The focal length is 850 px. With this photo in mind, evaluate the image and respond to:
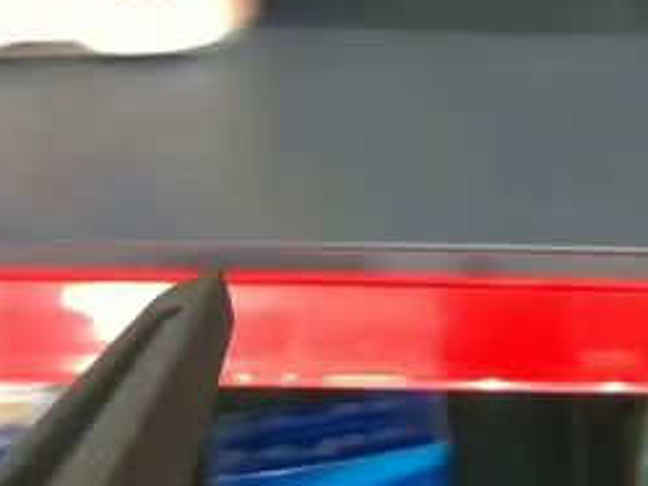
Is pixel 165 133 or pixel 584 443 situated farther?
pixel 584 443

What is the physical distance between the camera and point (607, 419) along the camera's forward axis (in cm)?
68.2

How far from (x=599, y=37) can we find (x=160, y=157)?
18.5 cm

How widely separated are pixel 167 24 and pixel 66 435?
0.963 ft

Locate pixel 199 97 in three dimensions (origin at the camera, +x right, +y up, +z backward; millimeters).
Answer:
(-45, 56, -358)

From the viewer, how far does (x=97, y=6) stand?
0.366 m

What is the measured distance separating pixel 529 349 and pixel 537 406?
45.6 centimetres

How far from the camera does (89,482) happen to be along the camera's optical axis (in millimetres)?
90

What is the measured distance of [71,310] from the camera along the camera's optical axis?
299 mm

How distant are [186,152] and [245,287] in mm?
70

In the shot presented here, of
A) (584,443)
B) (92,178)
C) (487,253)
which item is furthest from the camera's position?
(584,443)

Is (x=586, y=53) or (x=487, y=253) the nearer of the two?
(x=487, y=253)

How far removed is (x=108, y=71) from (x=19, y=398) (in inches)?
9.52

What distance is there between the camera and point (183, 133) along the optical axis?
0.341 metres

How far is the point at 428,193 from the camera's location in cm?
29.8

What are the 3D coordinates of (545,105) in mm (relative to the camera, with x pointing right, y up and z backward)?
(87, 54, -329)

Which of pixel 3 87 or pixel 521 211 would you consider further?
pixel 3 87

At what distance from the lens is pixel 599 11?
0.375m

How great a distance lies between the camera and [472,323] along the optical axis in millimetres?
272

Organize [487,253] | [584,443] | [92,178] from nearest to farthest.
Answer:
1. [487,253]
2. [92,178]
3. [584,443]

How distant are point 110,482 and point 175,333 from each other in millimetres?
26

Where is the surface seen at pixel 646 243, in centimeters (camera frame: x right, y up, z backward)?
(10.5, 0.1, -26.6)

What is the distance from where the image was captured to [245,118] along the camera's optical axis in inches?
13.53
